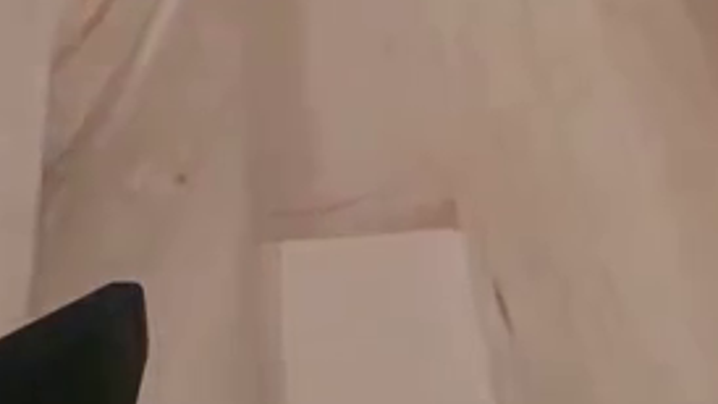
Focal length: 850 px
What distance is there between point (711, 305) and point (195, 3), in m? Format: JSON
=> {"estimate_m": 0.143}
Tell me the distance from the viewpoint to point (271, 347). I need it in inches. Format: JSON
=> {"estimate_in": 6.7}
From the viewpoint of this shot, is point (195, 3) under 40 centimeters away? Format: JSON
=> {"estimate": true}
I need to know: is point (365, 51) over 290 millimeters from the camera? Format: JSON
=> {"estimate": false}
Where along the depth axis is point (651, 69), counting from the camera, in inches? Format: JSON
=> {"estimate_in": 8.4}
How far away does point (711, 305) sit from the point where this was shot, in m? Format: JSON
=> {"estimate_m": 0.180}
